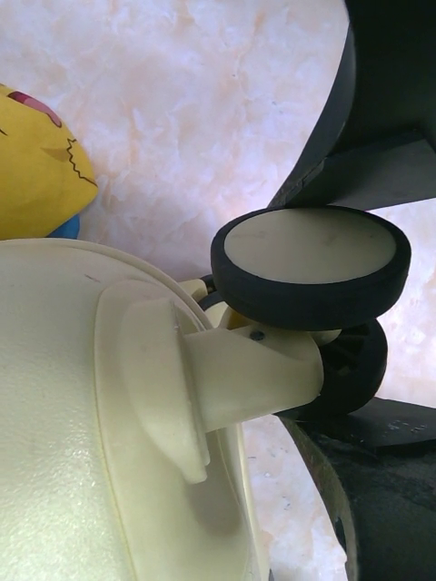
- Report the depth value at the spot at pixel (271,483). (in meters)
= 0.304
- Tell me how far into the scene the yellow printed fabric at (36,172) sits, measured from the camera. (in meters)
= 0.211
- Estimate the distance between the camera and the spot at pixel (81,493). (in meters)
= 0.066
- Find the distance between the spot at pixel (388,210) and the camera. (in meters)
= 0.302
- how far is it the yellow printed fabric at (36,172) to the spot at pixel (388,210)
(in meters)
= 0.269
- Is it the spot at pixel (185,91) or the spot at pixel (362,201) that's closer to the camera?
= spot at pixel (362,201)
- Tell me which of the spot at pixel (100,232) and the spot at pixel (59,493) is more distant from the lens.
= spot at pixel (100,232)
